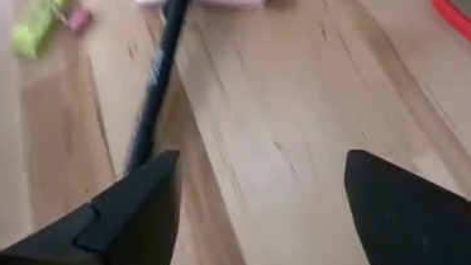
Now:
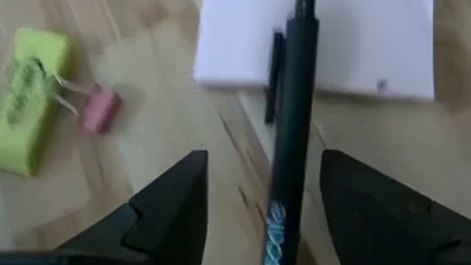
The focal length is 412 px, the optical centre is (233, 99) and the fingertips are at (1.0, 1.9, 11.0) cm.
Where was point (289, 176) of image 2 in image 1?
[167, 34]
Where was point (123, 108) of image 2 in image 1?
[93, 20]
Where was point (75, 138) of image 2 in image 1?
[64, 38]
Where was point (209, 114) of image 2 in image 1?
[140, 22]
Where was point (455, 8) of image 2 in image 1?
out of view
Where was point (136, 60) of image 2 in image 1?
out of view
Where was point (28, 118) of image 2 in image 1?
[39, 25]
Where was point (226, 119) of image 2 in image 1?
[149, 24]
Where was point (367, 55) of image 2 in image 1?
out of view
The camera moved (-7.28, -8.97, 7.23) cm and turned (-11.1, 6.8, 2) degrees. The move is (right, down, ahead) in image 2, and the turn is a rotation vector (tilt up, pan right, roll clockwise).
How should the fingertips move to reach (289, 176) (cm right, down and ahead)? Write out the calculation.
Same point in image 1: (167, 34)
Lens distortion: small
Without the rotation = (167, 34) rotated by (11.1, -6.8, -2) degrees = (107, -51)
Parallax in y = -51 - 176 = -227 px
Pixels from centre = -51 - 99 = -150 px
Depth = (focal length * move down - pixels from centre * move ahead) / parallax = (412 * (-8.97) - (-150) * 7.23) / (-227) = (-3695.64 - (-1084.5)) / (-227) = -2611.14 / (-227) = 11.5 cm
Right of the camera = (x - centre x) * depth / focal length = (289 - 233) * 11.5 / 412 = 1.6 cm
Down from the camera = (y - centre y) * depth / focal length = (176 - 99) * 11.5 / 412 = 2.1 cm
Offset = (right, down, depth) - fingertips = (1.6, 2.1, 11.5) - (1.0, 1.9, 11.0) = (0.6, 0.2, 0.5) cm
Between the fingers? yes
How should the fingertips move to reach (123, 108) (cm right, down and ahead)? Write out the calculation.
Same point in image 1: (93, 20)
Lens distortion: small
Without the rotation = (93, 20) rotated by (11.1, -6.8, -2) degrees = (21, -67)
Parallax in y = -67 - 108 = -175 px
Pixels from centre = -67 - 99 = -166 px
Depth = (focal length * move down - pixels from centre * move ahead) / parallax = (412 * (-8.97) - (-166) * 7.23) / (-175) = (-3695.64 - (-1200.18)) / (-175) = -2495.46 / (-175) = 14.3 cm
Right of the camera = (x - centre x) * depth / focal length = (123 - 233) * 14.3 / 412 = -3.8 cm
Down from the camera = (y - centre y) * depth / focal length = (108 - 99) * 14.3 / 412 = 0.3 cm
Offset = (right, down, depth) - fingertips = (-3.8, 0.3, 14.3) - (1.0, 1.9, 11.0) = (-4.8, -1.6, 3.3) cm
Between the fingers? no
